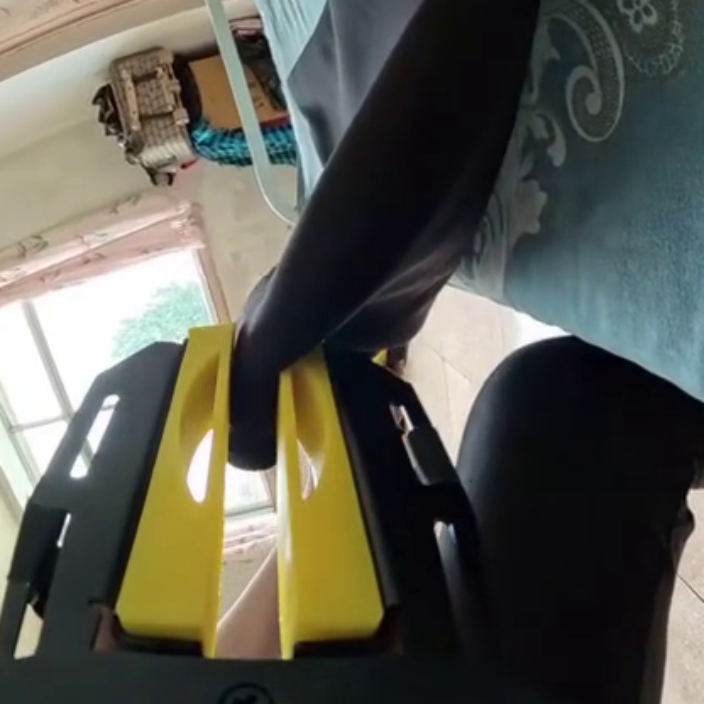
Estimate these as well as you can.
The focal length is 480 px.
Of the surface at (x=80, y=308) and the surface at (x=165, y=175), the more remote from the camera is the surface at (x=80, y=308).
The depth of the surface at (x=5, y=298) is 3.14 m.
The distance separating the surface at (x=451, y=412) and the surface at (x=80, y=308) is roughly 3.09 m.
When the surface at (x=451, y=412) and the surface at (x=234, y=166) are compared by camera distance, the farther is the surface at (x=234, y=166).
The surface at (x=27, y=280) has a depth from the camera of 3.18 m.
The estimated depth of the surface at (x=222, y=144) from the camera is 2.67 m.
